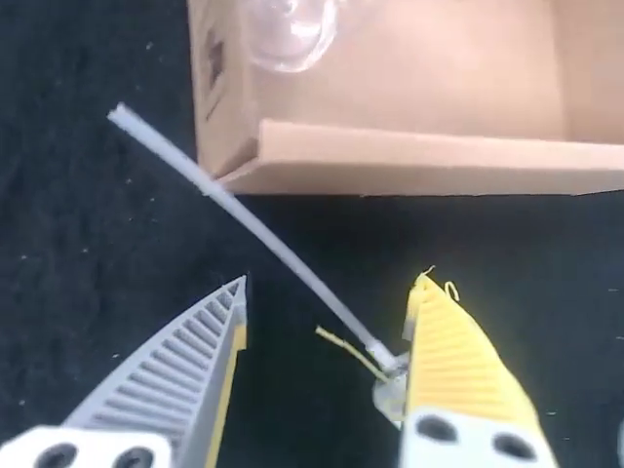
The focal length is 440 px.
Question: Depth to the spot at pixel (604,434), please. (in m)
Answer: Around 0.205 metres.

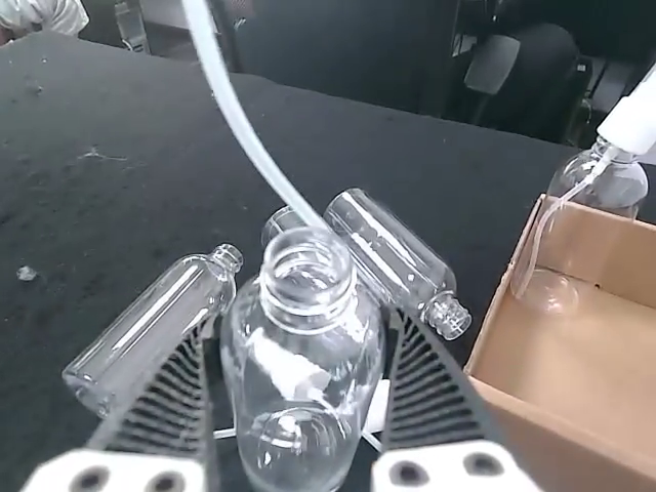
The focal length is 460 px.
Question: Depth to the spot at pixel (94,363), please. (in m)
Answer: Around 0.213 metres.

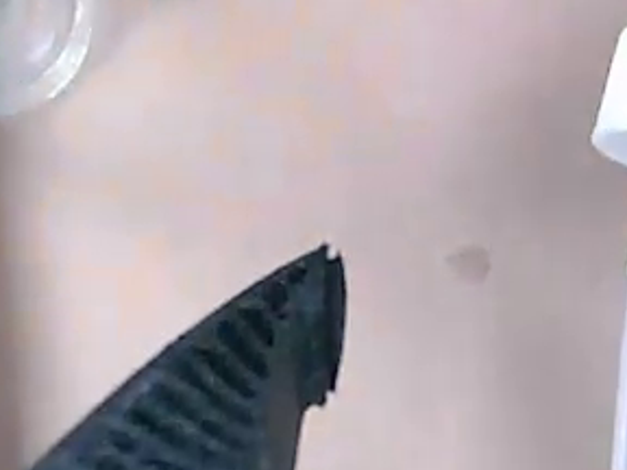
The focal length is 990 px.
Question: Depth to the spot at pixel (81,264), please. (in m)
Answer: Around 0.172 metres.

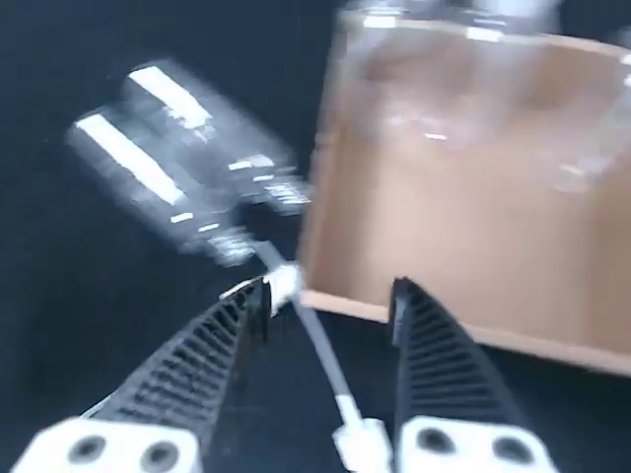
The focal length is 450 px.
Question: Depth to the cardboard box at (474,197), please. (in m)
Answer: Around 0.253 metres.

